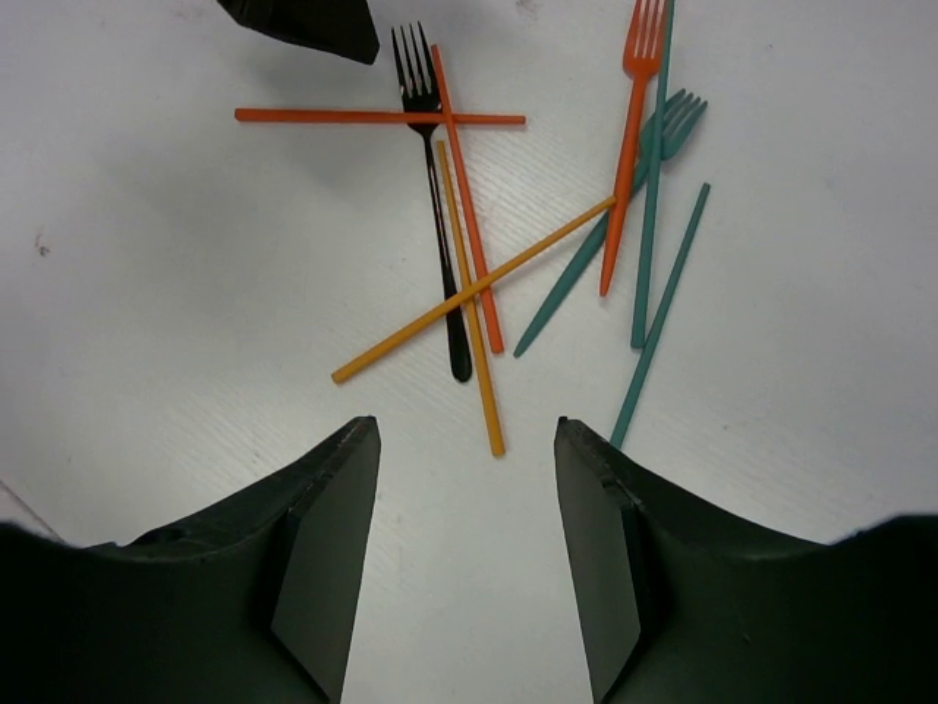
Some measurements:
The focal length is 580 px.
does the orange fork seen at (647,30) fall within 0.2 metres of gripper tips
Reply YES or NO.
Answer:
NO.
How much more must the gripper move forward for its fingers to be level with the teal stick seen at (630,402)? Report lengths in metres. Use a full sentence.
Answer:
Along the tool axis, the teal stick seen at (630,402) sits beyond the tool tip by 0.098 metres.
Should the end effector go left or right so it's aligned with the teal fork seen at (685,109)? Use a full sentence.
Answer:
Compared with the jaws, the teal fork seen at (685,109) is off to the right.
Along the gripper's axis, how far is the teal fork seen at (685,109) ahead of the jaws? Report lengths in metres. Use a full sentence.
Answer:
Projected onto the approach axis, the distance from the fingertips to the teal fork seen at (685,109) comes to 0.228 metres.
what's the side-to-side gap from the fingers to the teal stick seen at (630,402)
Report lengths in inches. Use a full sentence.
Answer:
The left/right gap between the gripper fingers and the teal stick seen at (630,402) measures 3.5 inches right.
